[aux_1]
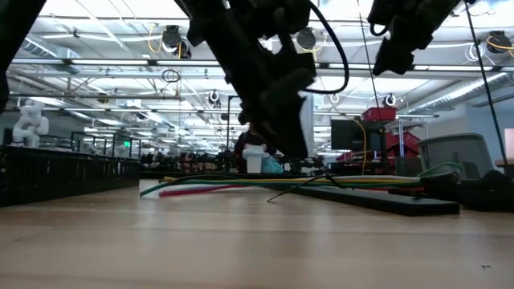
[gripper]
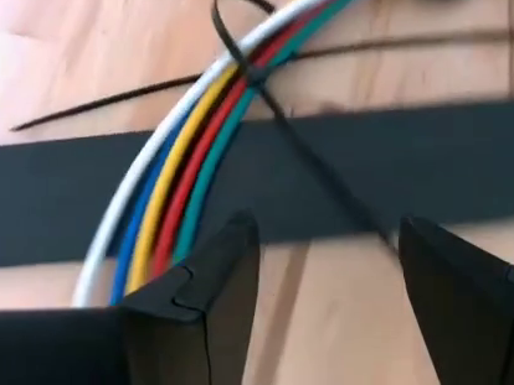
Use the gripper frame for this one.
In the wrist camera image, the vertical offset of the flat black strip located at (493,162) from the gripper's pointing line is 0.2cm up.
